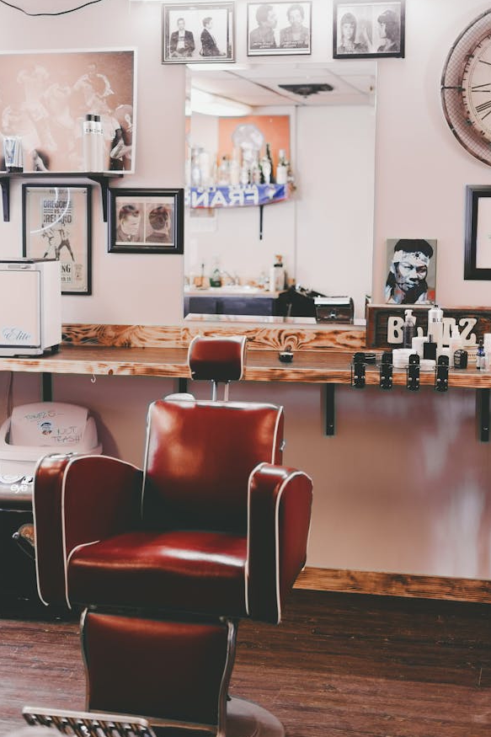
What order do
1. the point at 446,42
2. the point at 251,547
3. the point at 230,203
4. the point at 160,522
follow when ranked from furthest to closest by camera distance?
the point at 230,203, the point at 446,42, the point at 160,522, the point at 251,547

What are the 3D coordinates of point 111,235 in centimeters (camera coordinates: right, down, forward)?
(-59, -59, 433)

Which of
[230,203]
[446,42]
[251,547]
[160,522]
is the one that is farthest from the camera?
[230,203]

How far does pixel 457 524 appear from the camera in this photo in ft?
13.6

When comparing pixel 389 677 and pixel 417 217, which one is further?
pixel 417 217

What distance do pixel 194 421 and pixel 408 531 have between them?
4.66ft

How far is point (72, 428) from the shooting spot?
4.28m

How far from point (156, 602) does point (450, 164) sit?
2256mm

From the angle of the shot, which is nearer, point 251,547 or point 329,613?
point 251,547

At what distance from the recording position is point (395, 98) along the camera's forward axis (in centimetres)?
401

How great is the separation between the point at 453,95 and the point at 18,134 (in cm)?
189

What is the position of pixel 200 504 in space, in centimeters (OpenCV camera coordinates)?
(-15, 44, 316)

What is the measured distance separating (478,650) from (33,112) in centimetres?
290

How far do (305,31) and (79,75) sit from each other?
998 mm

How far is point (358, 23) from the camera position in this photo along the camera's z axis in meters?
4.00

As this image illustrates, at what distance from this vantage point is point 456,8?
393 cm

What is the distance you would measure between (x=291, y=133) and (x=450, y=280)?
440 cm

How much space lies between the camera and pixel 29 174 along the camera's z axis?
13.9ft

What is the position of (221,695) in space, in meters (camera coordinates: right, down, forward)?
(-0.07, 0.91, 2.73)

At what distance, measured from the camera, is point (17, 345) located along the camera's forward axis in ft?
13.0

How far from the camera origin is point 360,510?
167 inches

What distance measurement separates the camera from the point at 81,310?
14.4 ft

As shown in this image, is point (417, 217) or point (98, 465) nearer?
point (98, 465)
